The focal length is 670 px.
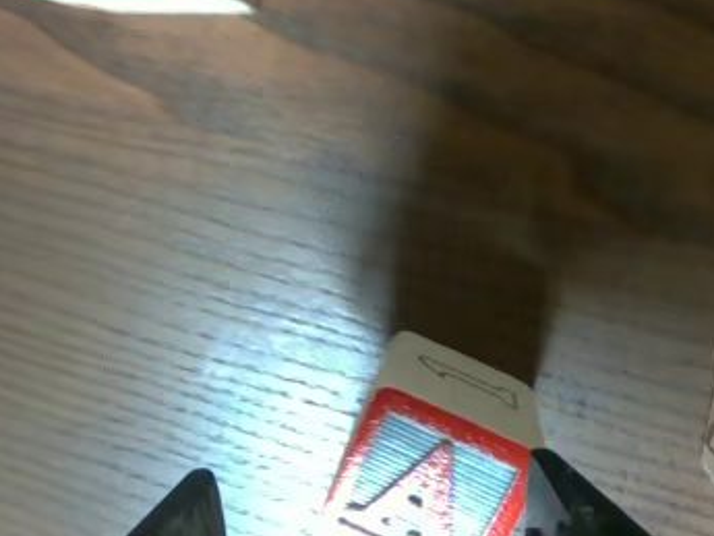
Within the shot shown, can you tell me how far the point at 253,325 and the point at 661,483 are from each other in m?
0.088

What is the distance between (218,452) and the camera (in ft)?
0.483

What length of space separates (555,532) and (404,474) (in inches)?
1.27

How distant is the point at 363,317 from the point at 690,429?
6.7 centimetres

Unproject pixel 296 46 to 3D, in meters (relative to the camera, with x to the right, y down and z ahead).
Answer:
(-0.011, -0.042, 0.128)

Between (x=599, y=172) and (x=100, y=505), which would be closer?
(x=599, y=172)

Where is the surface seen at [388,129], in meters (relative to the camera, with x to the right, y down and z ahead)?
(0.006, -0.026, 0.128)

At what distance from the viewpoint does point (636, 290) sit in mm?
126

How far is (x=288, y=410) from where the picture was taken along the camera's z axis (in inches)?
5.61

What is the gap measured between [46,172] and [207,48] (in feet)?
0.145

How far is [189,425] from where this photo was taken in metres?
0.147

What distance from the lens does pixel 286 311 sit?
0.138 meters

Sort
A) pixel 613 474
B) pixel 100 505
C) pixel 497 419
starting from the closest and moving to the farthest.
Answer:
1. pixel 497 419
2. pixel 613 474
3. pixel 100 505

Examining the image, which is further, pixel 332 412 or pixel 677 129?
pixel 332 412

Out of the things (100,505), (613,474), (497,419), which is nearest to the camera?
(497,419)

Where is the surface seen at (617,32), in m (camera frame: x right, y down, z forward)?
(0.046, -0.042, 0.118)

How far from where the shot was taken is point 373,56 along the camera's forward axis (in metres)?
0.126

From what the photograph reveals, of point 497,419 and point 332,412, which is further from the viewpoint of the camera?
point 332,412

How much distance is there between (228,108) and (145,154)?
2.0 centimetres

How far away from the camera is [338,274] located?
0.443 feet

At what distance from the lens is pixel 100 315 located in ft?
0.477

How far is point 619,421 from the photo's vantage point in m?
0.132

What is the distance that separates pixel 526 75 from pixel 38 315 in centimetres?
11.4
